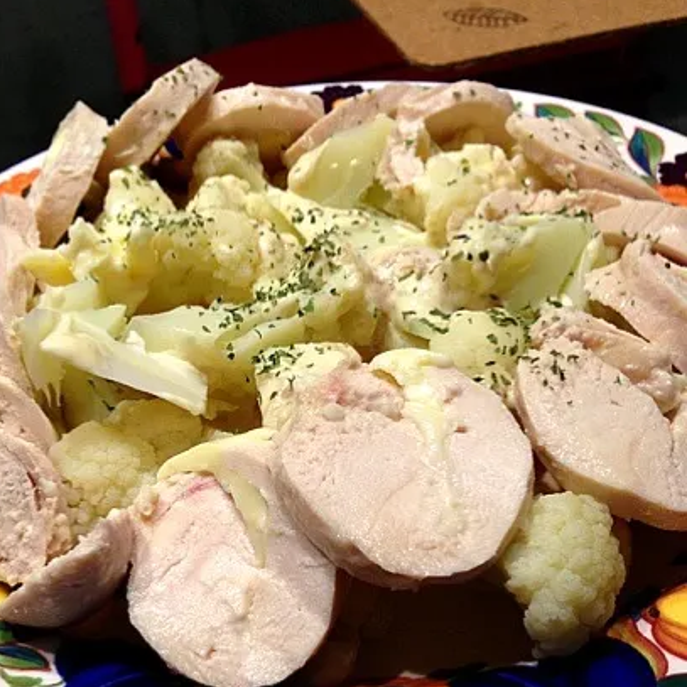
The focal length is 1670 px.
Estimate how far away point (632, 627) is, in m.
0.42
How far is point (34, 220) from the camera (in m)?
0.54
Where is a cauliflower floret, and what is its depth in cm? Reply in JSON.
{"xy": [564, 569], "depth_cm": 41.5}
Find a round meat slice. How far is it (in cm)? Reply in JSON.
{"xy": [230, 571], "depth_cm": 42.9}
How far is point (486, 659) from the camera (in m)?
0.43
